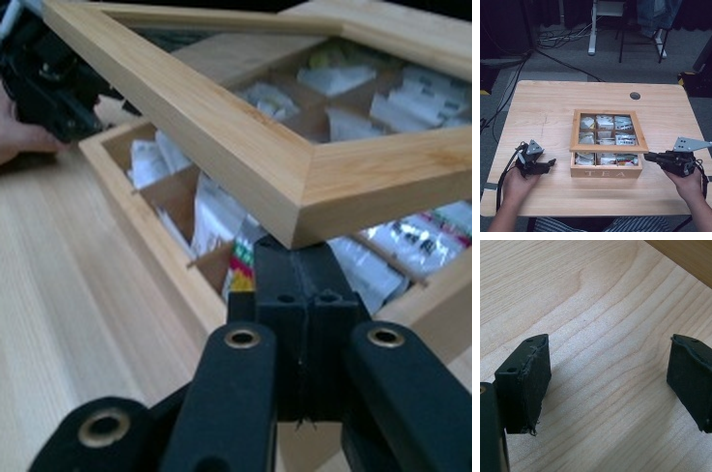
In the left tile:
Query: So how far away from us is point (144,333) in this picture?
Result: Somewhere near 26.0 centimetres.
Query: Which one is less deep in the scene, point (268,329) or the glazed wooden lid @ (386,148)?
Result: Point (268,329), by the look of it.
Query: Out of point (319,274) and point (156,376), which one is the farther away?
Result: Point (156,376) is more distant.
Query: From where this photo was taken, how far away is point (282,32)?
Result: The camera is 35.0 centimetres from point (282,32).
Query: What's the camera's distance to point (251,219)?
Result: I'd say 20.6 centimetres.
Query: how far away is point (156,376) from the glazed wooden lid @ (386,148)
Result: My estimate is 17.9 centimetres.
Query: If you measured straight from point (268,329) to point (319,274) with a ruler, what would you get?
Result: ~1.9 centimetres
